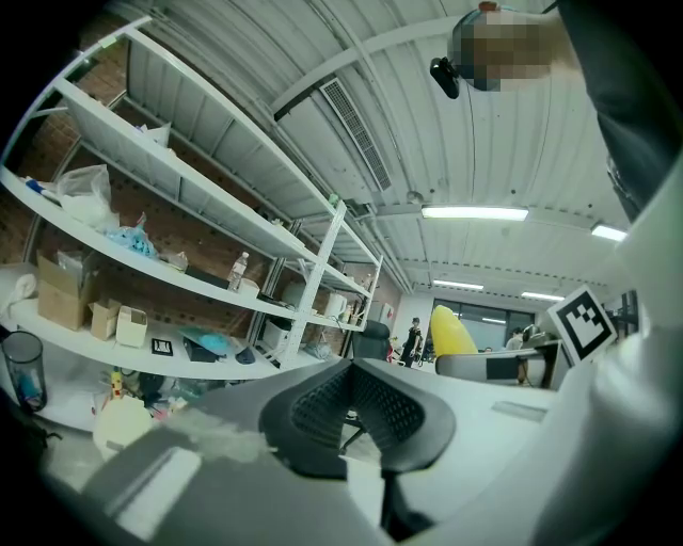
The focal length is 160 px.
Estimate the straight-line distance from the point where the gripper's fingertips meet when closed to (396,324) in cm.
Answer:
524.5

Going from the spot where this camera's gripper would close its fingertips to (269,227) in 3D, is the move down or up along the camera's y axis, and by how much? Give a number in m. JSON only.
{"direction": "up", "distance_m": 0.319}

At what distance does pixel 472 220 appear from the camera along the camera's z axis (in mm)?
1930

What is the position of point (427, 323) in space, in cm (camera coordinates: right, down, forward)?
(247.1, 144.7, 455.5)

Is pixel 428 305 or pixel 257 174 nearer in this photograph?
pixel 257 174

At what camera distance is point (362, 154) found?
1301 millimetres

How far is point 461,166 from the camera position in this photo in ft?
4.271

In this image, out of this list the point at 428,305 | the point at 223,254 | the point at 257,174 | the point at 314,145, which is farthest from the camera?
the point at 428,305

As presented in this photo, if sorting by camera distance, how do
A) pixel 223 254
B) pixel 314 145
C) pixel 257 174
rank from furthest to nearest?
1. pixel 314 145
2. pixel 223 254
3. pixel 257 174

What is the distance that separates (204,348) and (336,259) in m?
1.803

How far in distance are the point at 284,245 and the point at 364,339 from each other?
1118 millimetres

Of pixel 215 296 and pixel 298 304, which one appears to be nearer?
pixel 215 296

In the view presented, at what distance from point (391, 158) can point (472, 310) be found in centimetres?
492.1

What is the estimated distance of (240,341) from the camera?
1123mm

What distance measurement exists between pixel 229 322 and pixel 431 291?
208.59 inches

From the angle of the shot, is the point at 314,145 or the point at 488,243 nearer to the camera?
the point at 314,145

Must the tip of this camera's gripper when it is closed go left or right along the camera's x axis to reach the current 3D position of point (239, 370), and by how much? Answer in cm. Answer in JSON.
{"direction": "left", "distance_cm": 61.7}

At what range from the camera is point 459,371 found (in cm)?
12.3

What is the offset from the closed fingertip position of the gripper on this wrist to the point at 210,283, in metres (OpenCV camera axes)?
(-0.637, -0.024, 0.502)

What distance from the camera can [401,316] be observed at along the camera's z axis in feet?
16.209

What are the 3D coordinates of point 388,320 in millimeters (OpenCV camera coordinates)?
(729, 762, 2700)

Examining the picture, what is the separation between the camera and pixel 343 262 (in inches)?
91.13

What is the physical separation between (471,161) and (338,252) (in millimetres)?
1829

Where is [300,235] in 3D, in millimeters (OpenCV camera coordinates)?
(-517, -463, 1711)

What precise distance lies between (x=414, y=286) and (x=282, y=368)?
4819 mm

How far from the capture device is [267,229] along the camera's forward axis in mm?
790

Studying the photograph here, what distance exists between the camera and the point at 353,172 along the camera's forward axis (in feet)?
5.044
